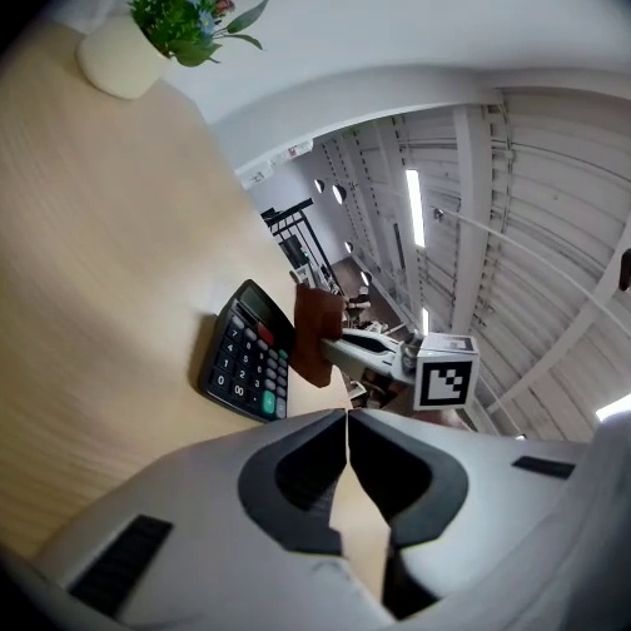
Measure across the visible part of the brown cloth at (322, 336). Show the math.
Actual size ≈ 6.3 cm
Edges: (295, 334), (339, 338)
Apparent size = √((339 − 295)² + (338 − 334)²) = 44 px
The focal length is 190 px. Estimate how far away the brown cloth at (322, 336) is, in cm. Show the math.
Depth = focal length × actual size ÷ apparent size = 190 × 6.3 ÷ 44 = 27.2 cm
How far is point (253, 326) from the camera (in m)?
0.219
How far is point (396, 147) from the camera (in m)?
2.633
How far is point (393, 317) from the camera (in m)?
5.261
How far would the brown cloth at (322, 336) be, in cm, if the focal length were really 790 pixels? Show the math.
Depth = focal length × actual size ÷ apparent size = 790 × 6.3 ÷ 44 = 113.1 cm
